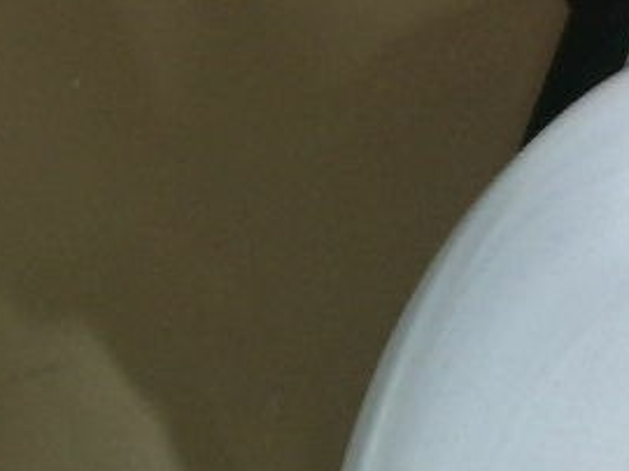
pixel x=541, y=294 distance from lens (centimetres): 17.2
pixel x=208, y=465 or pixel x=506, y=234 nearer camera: pixel x=506, y=234
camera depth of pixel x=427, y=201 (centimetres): 22.2
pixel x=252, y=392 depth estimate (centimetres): 21.5
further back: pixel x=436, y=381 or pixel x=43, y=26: pixel x=43, y=26
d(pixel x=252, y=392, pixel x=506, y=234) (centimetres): 7.4
